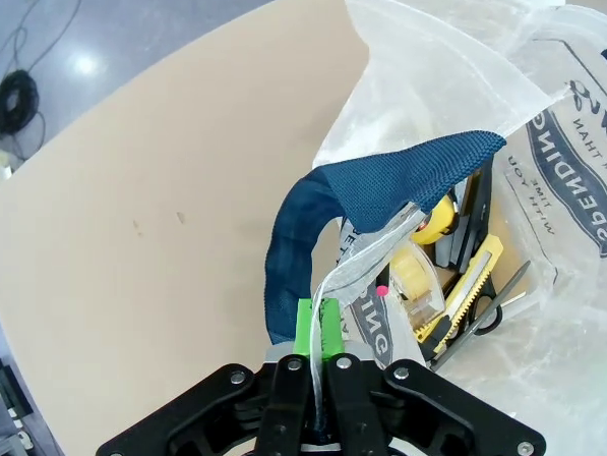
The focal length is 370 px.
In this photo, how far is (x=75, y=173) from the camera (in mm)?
404

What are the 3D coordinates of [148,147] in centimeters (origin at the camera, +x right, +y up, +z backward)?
(-17.7, 9.3, -39.2)

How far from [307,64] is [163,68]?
174 millimetres

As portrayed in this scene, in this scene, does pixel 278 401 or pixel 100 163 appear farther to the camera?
pixel 100 163

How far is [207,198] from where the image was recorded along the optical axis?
1.253ft

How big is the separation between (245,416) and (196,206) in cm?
31.1

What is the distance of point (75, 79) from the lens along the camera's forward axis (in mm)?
1392

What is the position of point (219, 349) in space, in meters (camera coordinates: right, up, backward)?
(-0.092, -0.131, -0.377)

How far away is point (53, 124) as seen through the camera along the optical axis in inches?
55.20

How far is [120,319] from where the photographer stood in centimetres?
39.1

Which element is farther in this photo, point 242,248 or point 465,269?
point 242,248

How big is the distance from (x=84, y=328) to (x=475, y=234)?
45.7cm

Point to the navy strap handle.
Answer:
(383, 187)

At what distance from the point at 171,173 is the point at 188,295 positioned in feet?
0.443

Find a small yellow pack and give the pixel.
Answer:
[419,279]

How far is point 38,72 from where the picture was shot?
1.428m

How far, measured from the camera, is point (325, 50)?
1.218 feet

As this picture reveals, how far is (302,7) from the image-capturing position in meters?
0.376

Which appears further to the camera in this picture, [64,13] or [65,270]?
[64,13]
